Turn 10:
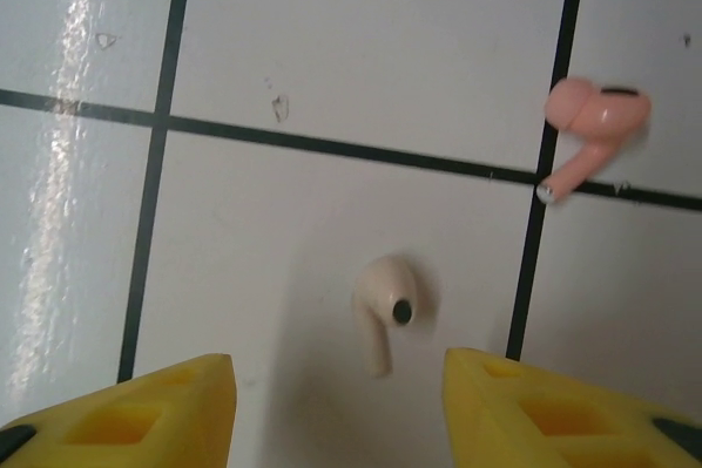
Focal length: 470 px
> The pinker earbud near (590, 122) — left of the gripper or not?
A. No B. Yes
A.
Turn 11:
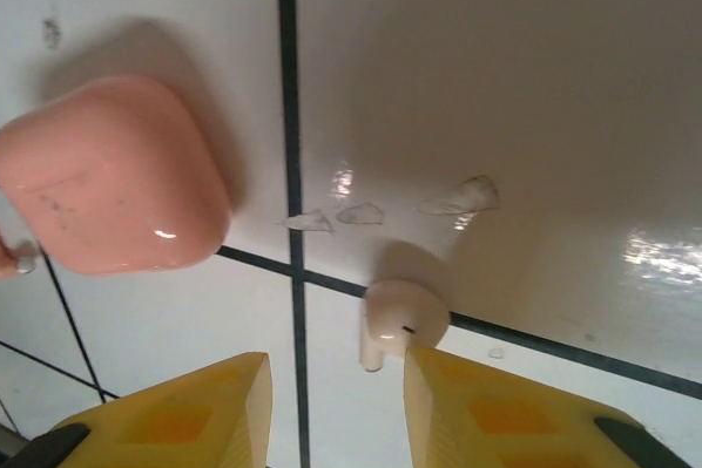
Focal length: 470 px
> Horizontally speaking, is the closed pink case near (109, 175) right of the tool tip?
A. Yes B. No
B.
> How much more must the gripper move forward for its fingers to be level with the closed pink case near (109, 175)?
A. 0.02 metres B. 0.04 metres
A.
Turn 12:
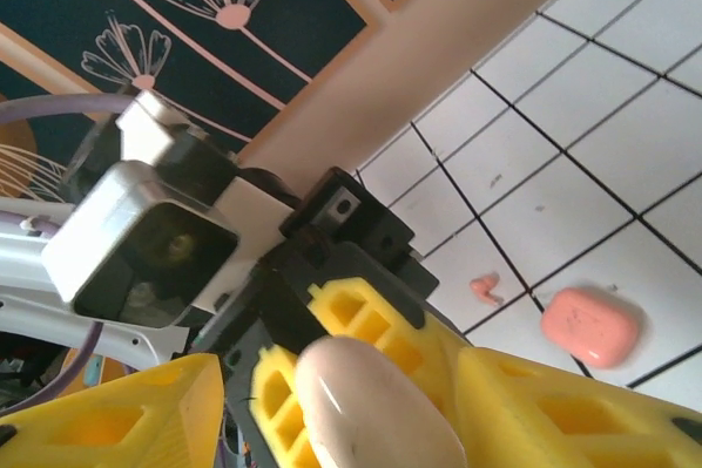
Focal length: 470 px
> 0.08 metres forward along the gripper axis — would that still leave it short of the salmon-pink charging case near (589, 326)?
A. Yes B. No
A.
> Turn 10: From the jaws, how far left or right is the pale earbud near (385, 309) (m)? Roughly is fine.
0.01 metres right
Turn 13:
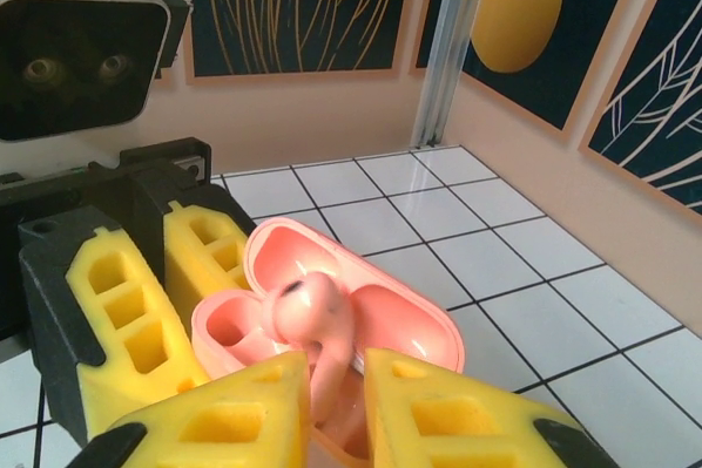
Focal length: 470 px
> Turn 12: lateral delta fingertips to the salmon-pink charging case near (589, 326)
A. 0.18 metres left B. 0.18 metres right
B.
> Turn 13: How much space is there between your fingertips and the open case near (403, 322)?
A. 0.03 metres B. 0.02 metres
B.
